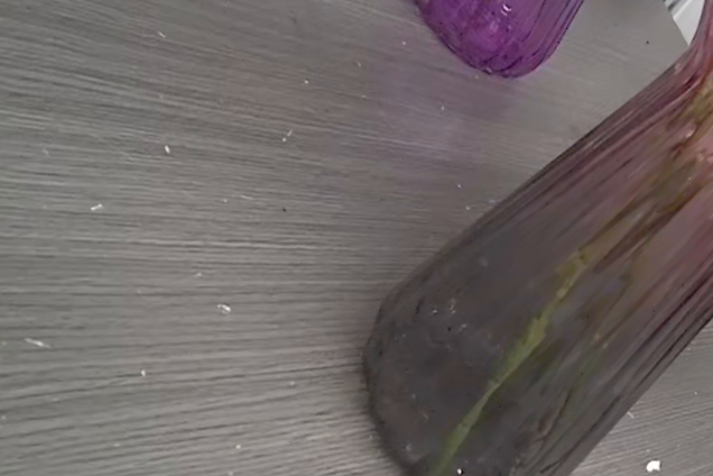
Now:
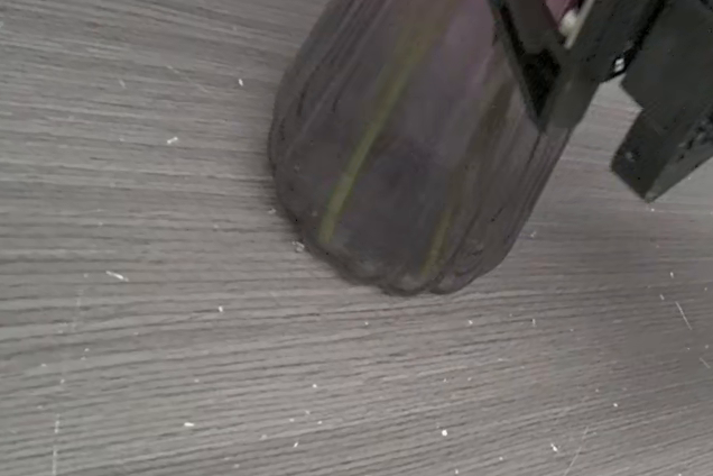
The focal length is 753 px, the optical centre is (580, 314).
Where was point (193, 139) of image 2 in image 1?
[118, 206]
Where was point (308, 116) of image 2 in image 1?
moved
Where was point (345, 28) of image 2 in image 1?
moved
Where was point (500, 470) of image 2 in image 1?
out of view
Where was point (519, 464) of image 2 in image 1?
out of view
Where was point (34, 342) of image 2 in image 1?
out of view
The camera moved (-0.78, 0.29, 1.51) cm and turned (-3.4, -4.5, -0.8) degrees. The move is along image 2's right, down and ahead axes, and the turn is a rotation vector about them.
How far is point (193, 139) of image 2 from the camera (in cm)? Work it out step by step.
In image 1: (118, 206)
Lens distortion: small, but non-square pixels can throw off triangulation
Depth by eye ≈ 27.1 cm
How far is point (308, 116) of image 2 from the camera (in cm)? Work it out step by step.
In image 1: it moved, so can't triangulate
Depth by eye ≈ 25.7 cm
